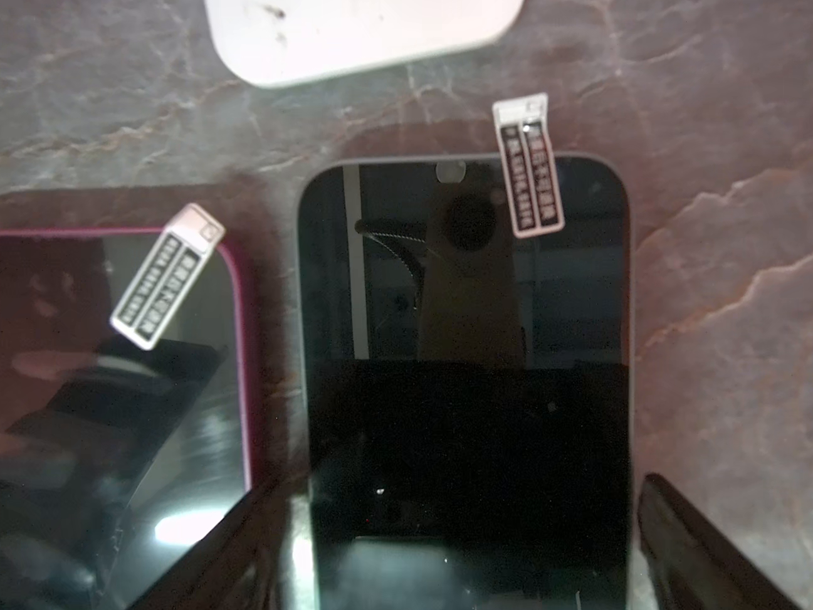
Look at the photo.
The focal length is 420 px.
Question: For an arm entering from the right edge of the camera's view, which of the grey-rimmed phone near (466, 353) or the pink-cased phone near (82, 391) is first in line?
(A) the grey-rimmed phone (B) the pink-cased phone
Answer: (A)

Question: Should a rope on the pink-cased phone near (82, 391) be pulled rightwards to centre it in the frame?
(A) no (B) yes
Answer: (B)

